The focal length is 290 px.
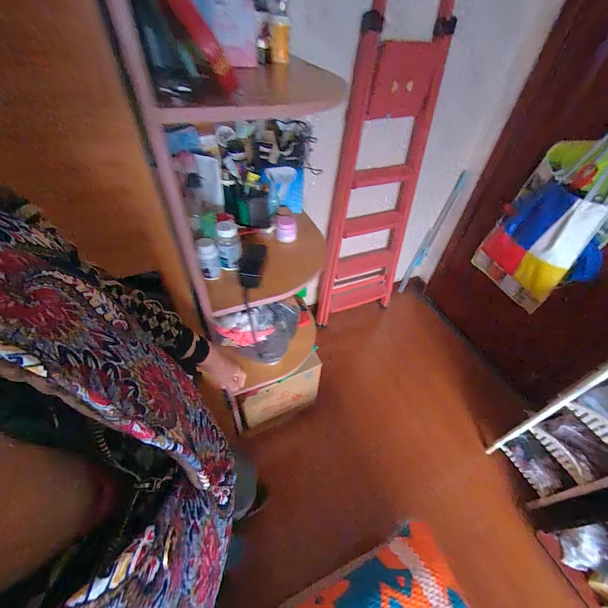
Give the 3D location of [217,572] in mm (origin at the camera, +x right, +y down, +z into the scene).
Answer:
(-72, 226, 243)

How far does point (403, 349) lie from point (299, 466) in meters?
1.049

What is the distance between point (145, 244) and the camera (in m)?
0.539

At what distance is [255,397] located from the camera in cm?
106.5

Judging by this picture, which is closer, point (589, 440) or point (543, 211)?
point (589, 440)

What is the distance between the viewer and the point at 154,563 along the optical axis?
0.135m

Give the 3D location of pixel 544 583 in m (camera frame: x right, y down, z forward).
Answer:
(0.882, 1.026, 1.061)

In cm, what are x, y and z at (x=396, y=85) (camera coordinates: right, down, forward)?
(33.5, -79.0, 104.4)

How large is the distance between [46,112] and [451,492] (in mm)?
1897

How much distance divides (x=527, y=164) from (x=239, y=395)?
1629 mm

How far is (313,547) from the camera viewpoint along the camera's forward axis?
141.6cm

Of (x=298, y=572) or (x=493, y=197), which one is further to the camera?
(x=493, y=197)

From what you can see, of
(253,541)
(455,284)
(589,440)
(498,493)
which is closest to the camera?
(589,440)

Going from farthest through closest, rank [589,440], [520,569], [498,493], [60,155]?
1. [498,493]
2. [520,569]
3. [589,440]
4. [60,155]

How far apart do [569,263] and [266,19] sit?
1.276 metres

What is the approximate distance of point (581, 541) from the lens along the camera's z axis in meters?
0.982

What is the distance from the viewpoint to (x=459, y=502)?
137.9cm

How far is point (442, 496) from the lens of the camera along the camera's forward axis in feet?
4.733

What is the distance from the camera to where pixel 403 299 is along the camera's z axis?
84.08 inches

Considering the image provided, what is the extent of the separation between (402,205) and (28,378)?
152.9 cm

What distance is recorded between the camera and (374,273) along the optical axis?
177.4 centimetres

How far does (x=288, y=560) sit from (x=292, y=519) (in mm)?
180

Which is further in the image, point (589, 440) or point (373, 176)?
point (373, 176)
